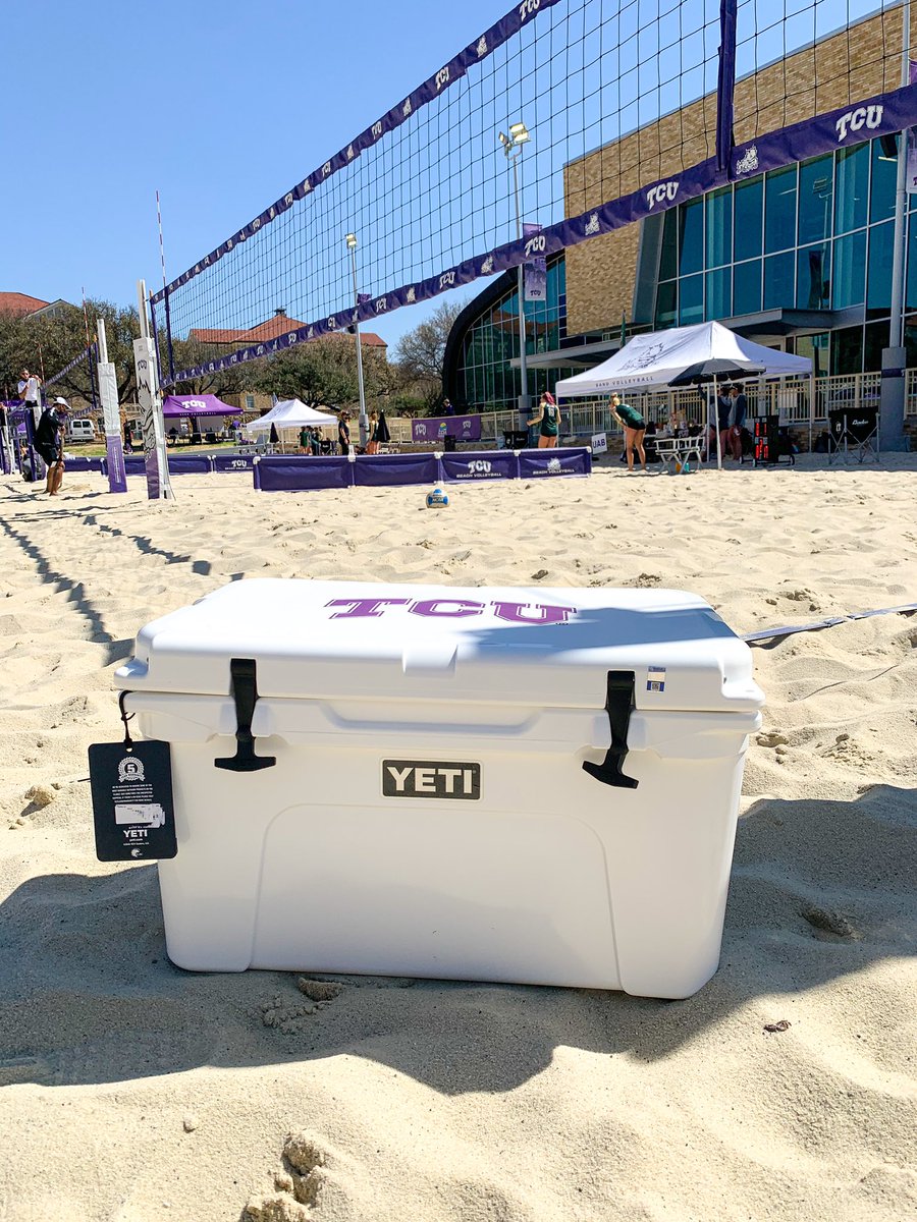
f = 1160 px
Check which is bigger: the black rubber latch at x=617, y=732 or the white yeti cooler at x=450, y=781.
white yeti cooler
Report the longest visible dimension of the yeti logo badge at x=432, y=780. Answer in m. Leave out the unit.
0.098
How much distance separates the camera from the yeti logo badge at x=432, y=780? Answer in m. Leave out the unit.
1.180
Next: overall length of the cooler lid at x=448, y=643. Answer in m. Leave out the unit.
0.616
